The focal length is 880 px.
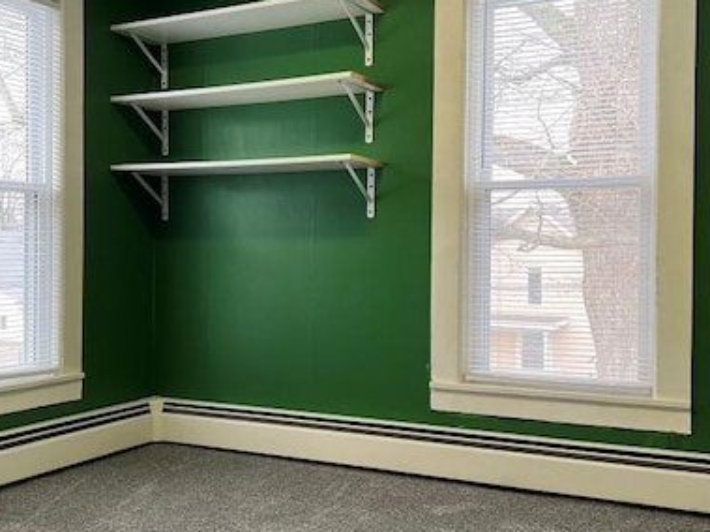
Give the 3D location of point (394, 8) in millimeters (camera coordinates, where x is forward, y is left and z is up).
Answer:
(4257, -187, 1246)

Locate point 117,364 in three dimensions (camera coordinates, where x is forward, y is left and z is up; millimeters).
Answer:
(4557, 1259, -521)

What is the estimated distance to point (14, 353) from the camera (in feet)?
13.0

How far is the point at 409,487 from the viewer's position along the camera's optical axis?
155 inches

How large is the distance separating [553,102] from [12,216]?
2.50 meters

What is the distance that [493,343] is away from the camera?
13.4ft

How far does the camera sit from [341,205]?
14.4 feet

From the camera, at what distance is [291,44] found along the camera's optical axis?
4505 mm

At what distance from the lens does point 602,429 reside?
3828 mm

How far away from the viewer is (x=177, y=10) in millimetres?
4796

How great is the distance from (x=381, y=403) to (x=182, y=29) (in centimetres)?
215

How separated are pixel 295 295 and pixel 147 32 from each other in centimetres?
158

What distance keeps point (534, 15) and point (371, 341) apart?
1690 mm

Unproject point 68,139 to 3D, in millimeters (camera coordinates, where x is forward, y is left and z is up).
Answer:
(4211, 1407, 622)

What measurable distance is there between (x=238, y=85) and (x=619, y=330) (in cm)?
215

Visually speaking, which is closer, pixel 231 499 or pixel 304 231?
pixel 231 499

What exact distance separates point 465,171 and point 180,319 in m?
1.77

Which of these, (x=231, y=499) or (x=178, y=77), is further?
(x=178, y=77)

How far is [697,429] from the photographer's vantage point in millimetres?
3669

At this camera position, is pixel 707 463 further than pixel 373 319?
No

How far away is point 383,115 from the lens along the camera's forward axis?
4286mm
